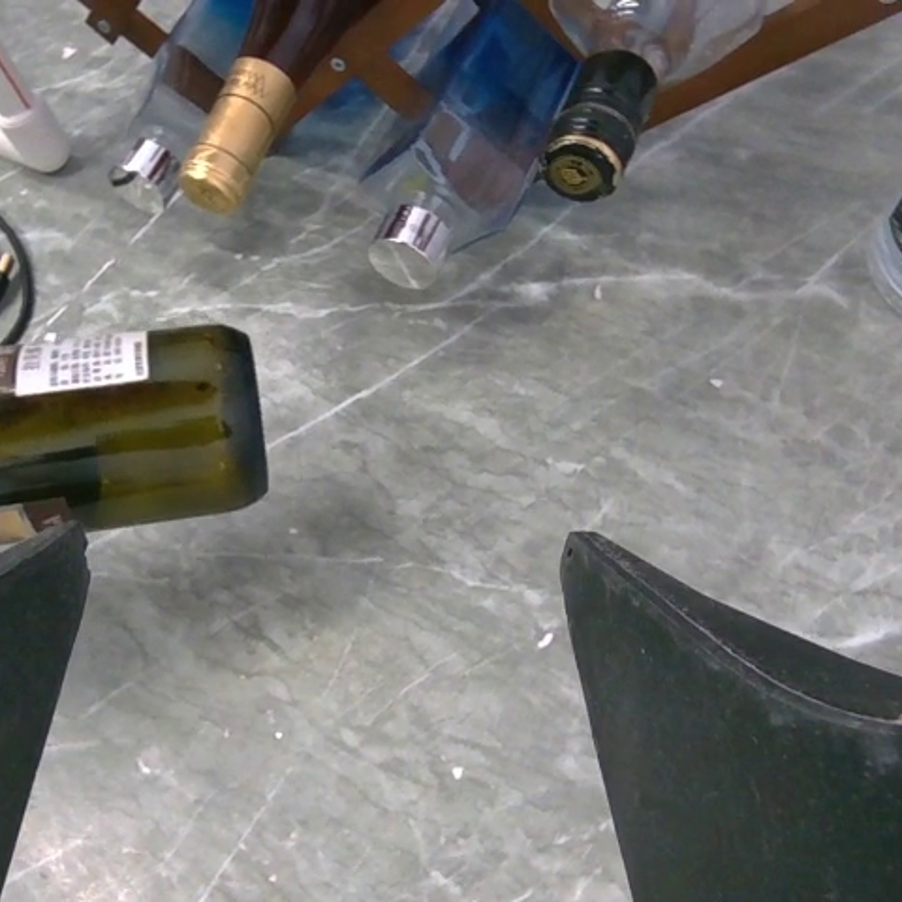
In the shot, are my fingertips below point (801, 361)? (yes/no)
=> yes
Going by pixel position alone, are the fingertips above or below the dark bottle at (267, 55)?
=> below
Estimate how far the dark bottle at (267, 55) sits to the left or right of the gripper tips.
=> left: 3.2cm
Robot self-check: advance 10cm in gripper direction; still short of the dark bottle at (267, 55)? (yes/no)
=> yes
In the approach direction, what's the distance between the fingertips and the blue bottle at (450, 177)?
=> 24.8cm
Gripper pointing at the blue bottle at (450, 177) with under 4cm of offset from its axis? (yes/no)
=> no
